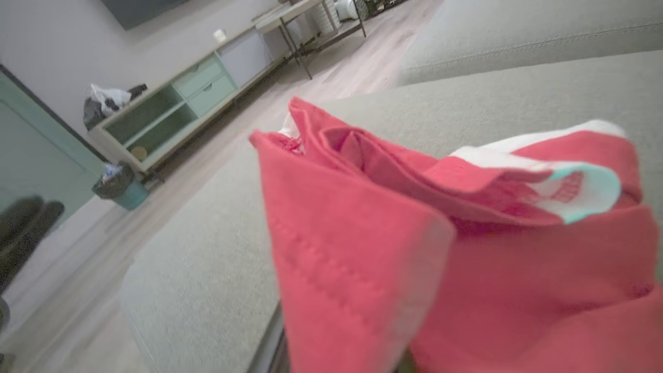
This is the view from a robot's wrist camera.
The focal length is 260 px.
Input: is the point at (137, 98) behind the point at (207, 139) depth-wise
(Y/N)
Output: N
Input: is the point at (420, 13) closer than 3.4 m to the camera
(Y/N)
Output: Y
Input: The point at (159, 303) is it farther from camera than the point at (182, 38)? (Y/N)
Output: N
